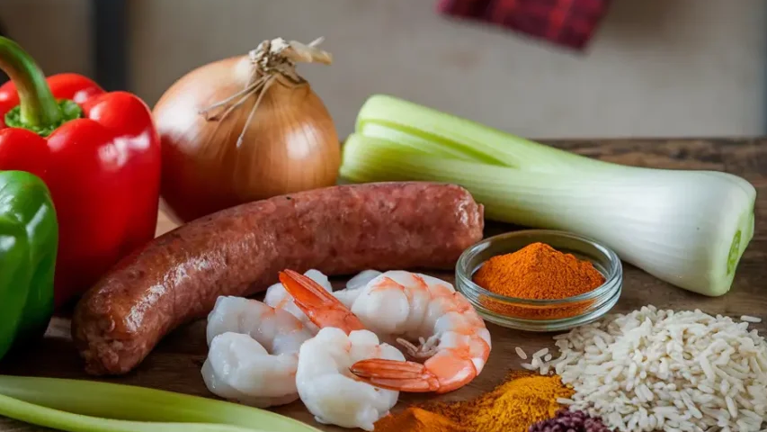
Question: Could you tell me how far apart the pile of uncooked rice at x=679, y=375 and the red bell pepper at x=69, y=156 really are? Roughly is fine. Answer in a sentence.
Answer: My estimate is 265mm.

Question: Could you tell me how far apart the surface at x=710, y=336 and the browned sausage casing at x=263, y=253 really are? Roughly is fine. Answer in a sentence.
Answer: My estimate is 194mm.

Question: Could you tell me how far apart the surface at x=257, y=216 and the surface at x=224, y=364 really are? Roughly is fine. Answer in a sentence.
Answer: My estimate is 103mm.

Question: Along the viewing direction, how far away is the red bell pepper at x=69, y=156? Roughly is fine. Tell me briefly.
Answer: Close to 690mm.

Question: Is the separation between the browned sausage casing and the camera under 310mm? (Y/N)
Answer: N.

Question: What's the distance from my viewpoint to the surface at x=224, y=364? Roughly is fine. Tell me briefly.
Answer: Close to 635mm.

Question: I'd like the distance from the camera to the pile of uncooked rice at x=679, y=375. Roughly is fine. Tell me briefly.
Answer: 640mm from the camera.

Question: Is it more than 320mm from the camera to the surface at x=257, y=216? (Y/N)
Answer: Y.

